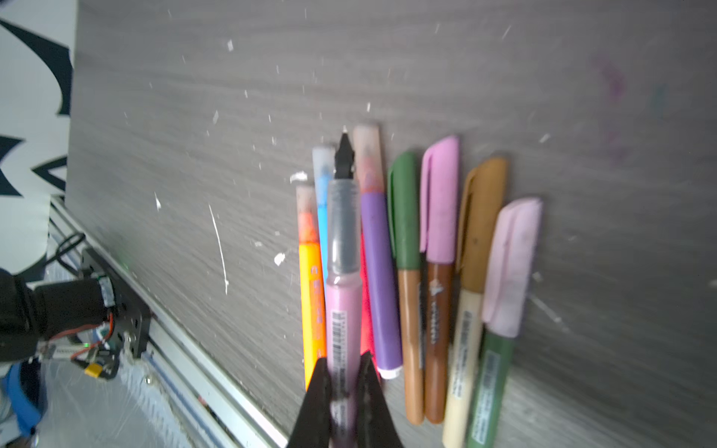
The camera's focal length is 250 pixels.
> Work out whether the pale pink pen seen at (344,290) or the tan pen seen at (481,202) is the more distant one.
The tan pen is more distant.
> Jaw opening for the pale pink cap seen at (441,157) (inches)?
Something like 0.7 in.
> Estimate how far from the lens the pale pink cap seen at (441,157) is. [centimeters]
12.5 cm from the camera.
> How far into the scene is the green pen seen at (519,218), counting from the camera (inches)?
It's about 4.3 in away.
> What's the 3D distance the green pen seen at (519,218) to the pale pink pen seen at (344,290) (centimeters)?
About 8.6 cm.
